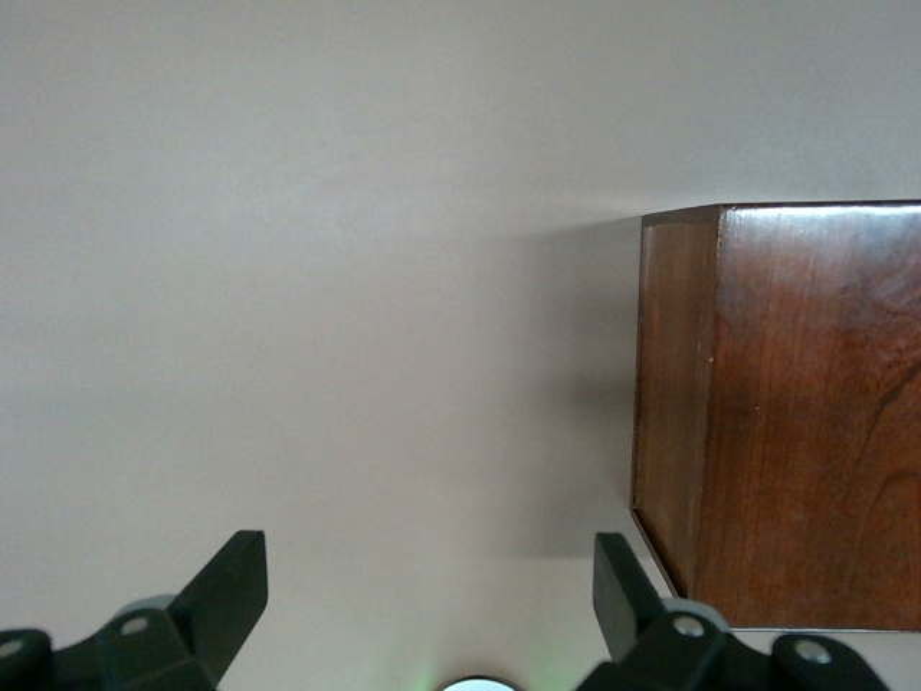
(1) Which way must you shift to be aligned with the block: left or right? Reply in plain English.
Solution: From what I can see, right.
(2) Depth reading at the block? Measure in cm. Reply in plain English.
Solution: Its depth is about 42.1cm.
